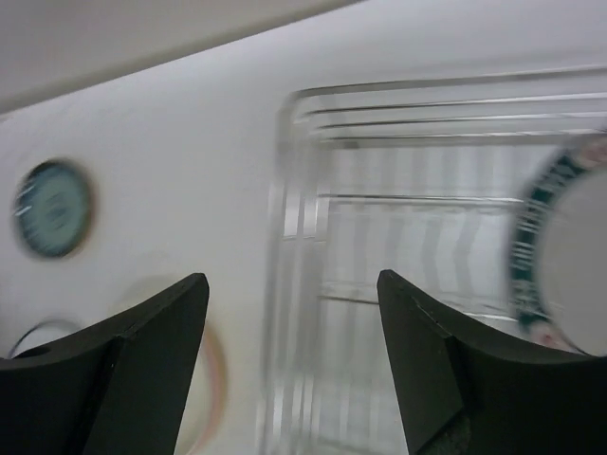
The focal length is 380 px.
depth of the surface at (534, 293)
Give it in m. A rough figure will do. approx. 0.33 meters
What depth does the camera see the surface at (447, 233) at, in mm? approx. 381 millimeters
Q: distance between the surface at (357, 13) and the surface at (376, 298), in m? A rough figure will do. approx. 0.33 meters
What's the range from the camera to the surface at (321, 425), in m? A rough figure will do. approx. 0.41 meters
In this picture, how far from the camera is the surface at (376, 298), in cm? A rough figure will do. approx. 40 centimeters
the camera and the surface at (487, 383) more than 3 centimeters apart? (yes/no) yes
